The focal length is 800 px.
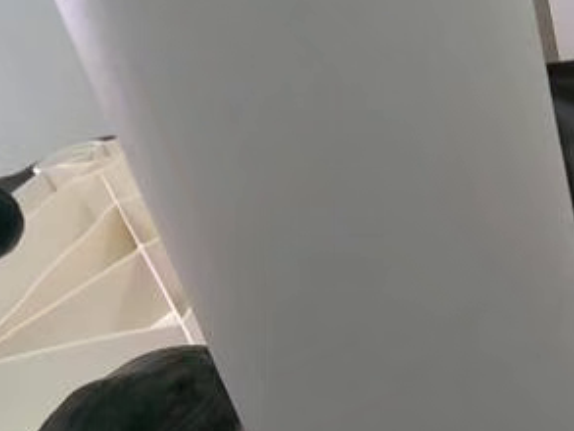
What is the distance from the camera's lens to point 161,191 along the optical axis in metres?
0.07

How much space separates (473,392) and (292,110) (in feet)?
0.09

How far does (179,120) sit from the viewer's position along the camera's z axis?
62 millimetres

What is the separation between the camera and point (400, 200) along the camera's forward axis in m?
0.06

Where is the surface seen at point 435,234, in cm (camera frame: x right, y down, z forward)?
(1.2, 0.1, 6.1)

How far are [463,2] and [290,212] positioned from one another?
0.02 m

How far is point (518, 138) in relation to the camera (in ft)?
0.20

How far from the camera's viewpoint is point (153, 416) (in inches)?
3.03

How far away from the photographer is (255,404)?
70 millimetres

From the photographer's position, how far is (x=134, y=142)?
6.5cm

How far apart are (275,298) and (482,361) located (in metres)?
0.02

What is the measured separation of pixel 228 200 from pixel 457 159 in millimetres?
18

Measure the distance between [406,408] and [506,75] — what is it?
0.03m

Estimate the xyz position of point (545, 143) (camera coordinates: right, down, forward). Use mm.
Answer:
(21, -6, 64)

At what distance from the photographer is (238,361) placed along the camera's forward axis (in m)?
0.07

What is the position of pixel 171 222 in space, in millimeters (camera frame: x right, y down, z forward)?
(-9, 1, 66)

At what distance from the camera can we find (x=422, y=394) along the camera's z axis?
64 millimetres
